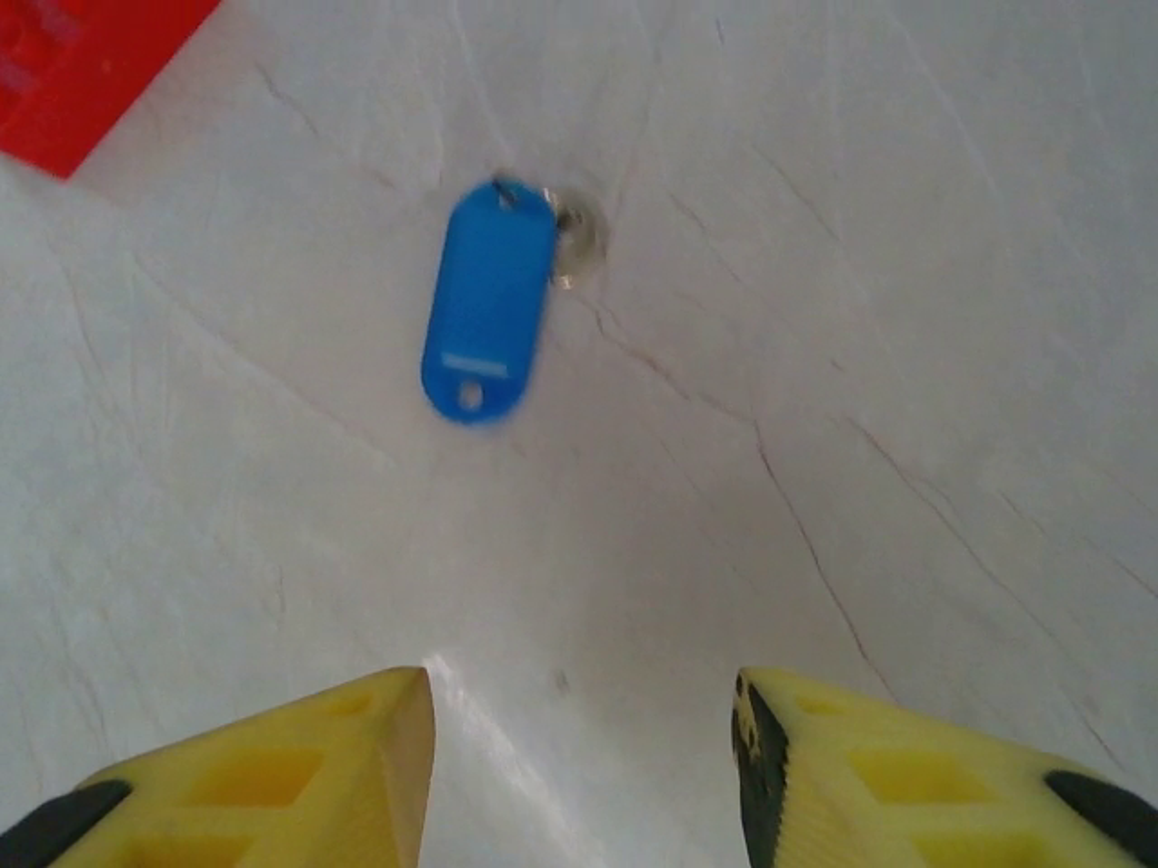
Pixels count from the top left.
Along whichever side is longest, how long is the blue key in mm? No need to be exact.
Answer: 49
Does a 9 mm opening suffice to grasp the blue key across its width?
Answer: No.
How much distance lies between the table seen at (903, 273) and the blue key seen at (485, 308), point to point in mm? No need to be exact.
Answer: 76
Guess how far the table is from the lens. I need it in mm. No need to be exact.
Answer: 124
